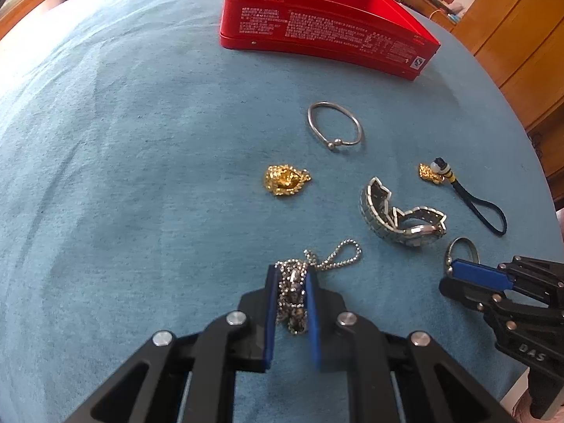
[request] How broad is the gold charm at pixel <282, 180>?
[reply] about 20 millimeters
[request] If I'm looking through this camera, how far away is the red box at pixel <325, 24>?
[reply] about 176 millimeters
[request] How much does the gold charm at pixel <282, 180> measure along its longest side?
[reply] about 31 millimeters
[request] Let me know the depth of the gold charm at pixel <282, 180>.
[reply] about 148 millimeters
